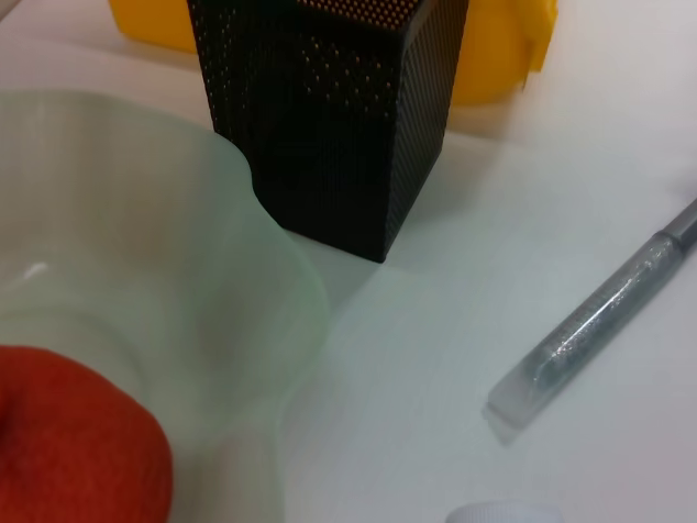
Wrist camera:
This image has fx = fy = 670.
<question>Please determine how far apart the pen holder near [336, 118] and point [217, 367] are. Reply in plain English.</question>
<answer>roughly 9.6 cm</answer>
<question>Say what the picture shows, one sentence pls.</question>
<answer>A white surface with a pale translucent container holding a round red item, a dark box with small holes, something yellow behind it, and a slim grey tool with a clear handle on the right.</answer>
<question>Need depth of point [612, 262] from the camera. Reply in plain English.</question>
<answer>Its depth is about 27.3 cm.</answer>
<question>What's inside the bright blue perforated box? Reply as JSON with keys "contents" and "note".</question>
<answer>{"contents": null, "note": "The perforated box is black, not bright blue, and its inside can't be seen from here."}</answer>
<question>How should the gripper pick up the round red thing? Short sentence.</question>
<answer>Come in from above and close gently, keeping the fingers clear of the container's rim.</answer>
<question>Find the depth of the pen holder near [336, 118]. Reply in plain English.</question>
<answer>21.6 cm, roughly.</answer>
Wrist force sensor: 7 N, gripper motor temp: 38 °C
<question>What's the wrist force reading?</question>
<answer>7 N</answer>
